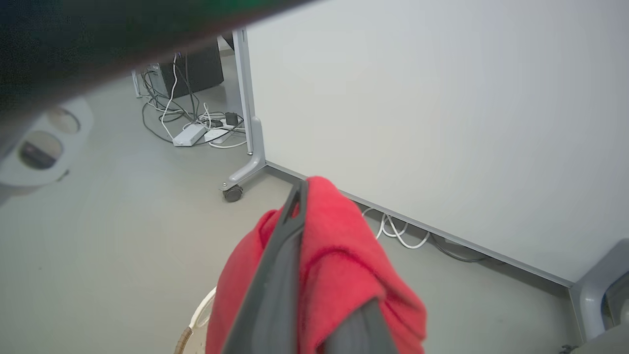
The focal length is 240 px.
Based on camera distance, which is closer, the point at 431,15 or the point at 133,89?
the point at 431,15

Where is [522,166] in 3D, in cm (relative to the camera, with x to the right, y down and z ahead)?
(41.2, -1.8, 45.6)

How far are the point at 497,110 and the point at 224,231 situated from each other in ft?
2.363

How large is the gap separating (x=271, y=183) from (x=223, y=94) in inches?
44.20

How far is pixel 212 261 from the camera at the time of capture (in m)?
0.624

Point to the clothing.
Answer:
(339, 265)

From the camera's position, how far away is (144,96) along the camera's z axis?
1.644 m

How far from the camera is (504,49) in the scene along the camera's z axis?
15.40 inches

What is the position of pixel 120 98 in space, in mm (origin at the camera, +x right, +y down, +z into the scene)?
(-1345, -541, 1635)

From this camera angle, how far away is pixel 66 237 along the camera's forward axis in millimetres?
677

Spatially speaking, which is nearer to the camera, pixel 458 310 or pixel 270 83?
pixel 458 310

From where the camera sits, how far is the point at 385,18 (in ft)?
1.534

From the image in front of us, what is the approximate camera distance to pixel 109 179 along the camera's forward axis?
901 mm

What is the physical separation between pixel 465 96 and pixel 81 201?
1.169m

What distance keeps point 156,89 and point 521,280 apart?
7.036ft

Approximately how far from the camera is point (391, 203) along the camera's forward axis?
2.199 ft

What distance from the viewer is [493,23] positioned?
38.3cm

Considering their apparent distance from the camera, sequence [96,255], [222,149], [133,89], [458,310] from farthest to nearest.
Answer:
[133,89] > [222,149] > [96,255] > [458,310]
